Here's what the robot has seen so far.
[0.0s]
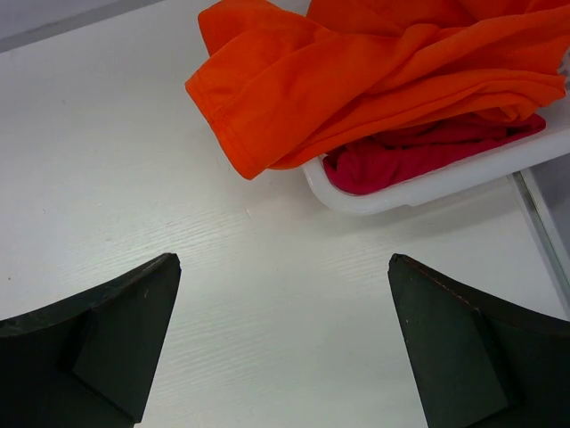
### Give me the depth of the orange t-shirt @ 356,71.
about 24.5 cm

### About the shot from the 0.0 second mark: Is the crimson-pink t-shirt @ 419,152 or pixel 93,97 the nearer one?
the crimson-pink t-shirt @ 419,152

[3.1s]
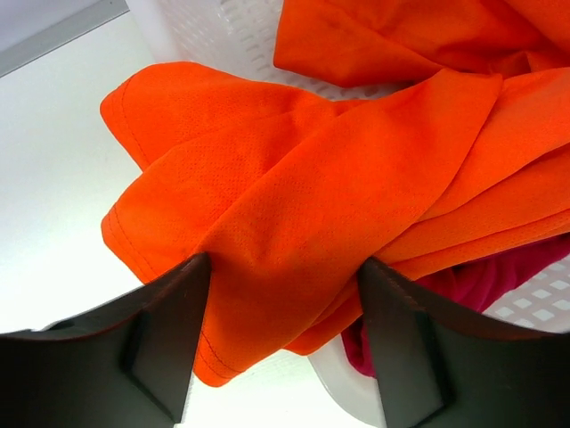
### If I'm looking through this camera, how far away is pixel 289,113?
about 16.2 cm

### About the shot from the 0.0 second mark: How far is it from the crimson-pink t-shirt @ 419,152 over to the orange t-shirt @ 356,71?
about 8.5 cm

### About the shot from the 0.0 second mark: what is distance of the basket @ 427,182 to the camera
about 24.9 cm

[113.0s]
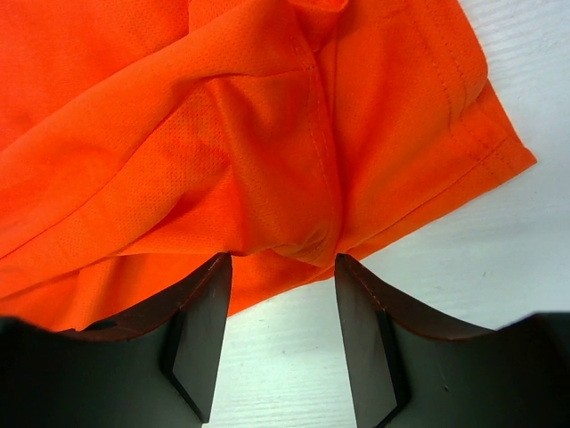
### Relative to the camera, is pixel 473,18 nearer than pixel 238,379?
yes

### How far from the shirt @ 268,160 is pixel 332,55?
about 5.4 cm

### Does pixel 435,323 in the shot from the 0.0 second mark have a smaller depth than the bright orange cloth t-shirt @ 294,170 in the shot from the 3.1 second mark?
yes

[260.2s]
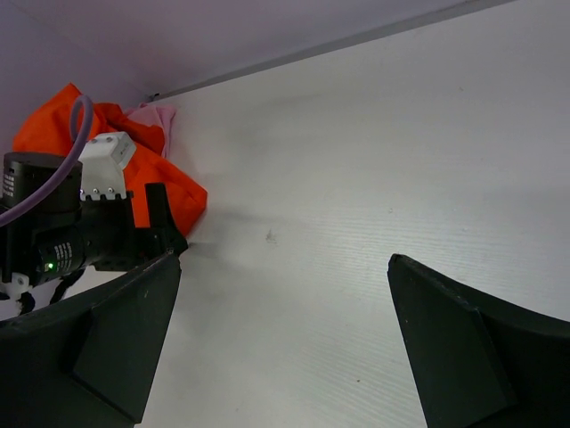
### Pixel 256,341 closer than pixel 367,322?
no

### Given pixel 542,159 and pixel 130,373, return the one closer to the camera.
pixel 130,373

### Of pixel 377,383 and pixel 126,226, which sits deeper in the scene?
pixel 126,226

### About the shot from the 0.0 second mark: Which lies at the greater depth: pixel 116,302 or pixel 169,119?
pixel 169,119

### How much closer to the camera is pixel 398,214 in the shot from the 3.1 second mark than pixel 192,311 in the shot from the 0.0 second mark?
21.2 cm

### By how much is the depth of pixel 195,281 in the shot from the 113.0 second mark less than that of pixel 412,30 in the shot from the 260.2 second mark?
27.9 cm

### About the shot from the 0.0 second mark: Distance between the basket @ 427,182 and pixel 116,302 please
about 21.9 cm

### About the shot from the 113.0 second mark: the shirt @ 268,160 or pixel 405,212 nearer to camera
the shirt @ 268,160

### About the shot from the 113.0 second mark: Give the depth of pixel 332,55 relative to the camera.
about 14.4 cm

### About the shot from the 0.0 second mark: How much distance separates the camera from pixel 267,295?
about 34.5 cm

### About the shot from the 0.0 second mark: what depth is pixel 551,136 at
about 24.7 cm

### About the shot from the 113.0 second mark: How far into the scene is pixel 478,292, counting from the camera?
about 17.5 cm

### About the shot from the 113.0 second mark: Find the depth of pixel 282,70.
about 12.7 cm

